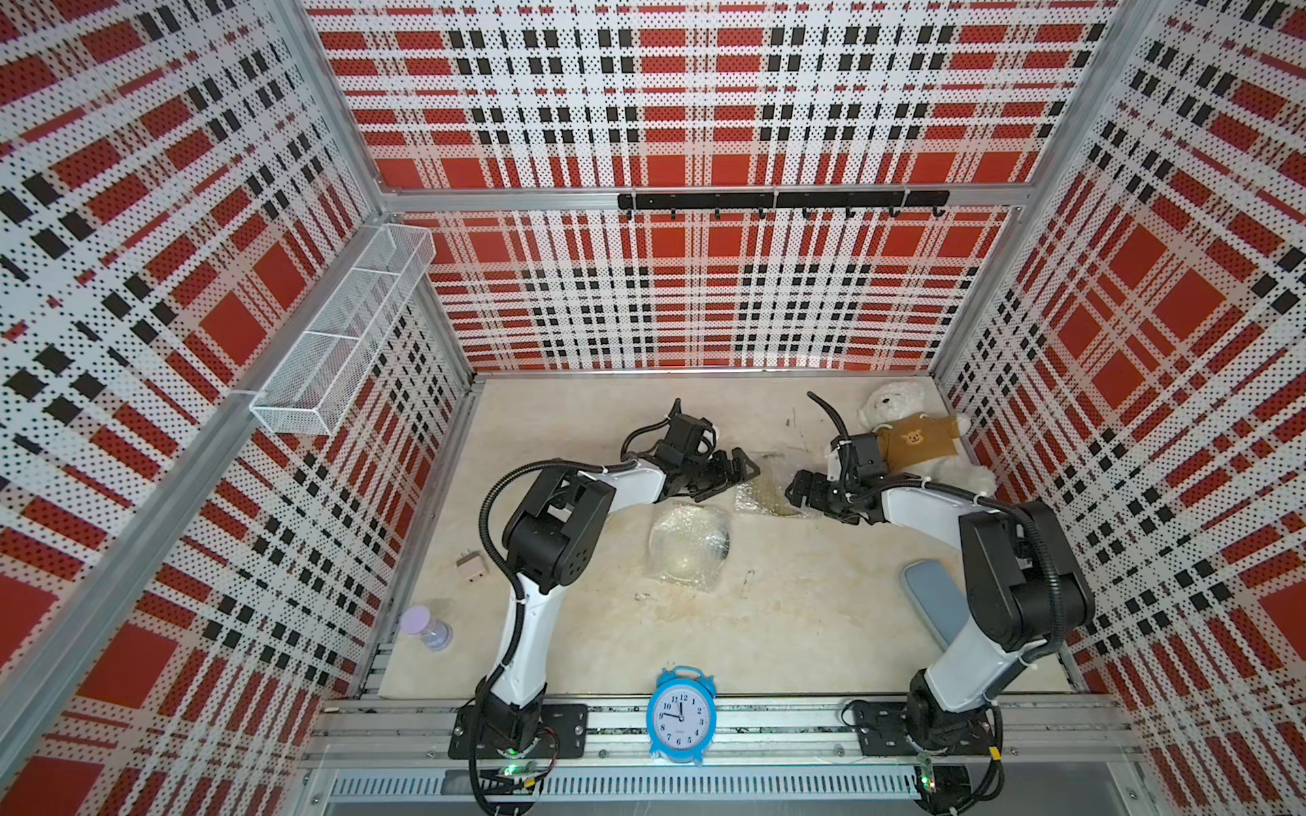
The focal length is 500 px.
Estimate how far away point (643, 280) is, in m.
1.090
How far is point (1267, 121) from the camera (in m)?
0.568
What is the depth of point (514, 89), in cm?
79.2
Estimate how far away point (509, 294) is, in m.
1.098
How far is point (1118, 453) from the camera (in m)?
0.765
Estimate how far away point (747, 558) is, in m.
0.931
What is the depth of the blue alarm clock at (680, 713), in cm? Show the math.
True size ≈ 10.3 cm
Endpoints: (646, 713), (715, 713)
Size in pixels = 715 − 646 = 69 px
Depth = focal length × true size ÷ size in pixels = 500 × 10.3 ÷ 69 = 74.6 cm
